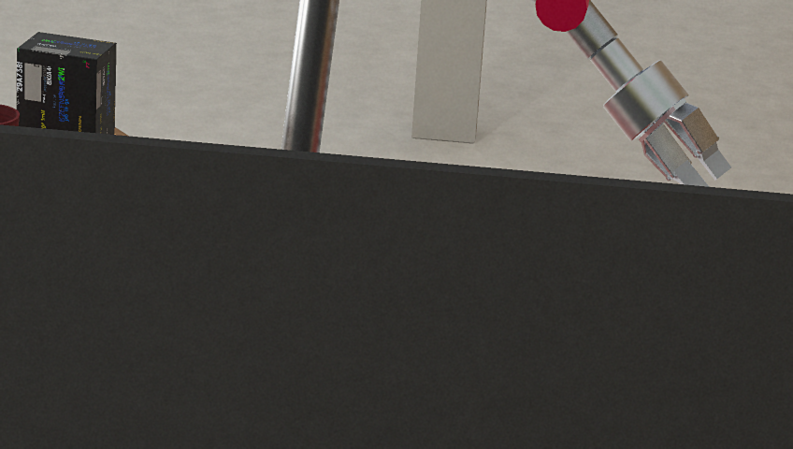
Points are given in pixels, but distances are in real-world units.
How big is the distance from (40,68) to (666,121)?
723mm

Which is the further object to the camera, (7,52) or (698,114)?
(7,52)

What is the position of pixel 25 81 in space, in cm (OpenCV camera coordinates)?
(-43.0, -16.5, 293.5)

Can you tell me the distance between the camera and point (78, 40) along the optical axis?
2.960m

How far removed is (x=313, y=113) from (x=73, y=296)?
581mm

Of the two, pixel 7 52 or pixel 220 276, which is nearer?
pixel 220 276

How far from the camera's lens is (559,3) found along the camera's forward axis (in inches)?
111.25

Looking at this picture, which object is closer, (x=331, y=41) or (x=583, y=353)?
(x=583, y=353)

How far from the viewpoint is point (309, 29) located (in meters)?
2.830

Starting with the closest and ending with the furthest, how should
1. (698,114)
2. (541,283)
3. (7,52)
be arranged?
(541,283)
(698,114)
(7,52)

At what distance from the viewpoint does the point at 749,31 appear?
6.818 meters

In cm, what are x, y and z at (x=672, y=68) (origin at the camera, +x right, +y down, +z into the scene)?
(70.8, -39.9, 648.2)

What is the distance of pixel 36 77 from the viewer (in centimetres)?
292.9

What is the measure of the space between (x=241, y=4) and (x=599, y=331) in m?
4.516

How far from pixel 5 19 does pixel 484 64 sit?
1.240 m

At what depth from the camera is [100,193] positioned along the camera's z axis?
91.37 inches

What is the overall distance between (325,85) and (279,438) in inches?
23.19

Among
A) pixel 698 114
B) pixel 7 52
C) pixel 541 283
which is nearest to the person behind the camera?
pixel 541 283

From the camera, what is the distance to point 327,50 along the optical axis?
284.6 centimetres

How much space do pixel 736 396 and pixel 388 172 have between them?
387 mm

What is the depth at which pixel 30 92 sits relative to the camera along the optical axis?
293.8 cm

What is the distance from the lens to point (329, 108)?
6.037m

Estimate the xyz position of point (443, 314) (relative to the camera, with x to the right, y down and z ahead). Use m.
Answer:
(0.044, 0.083, 2.339)
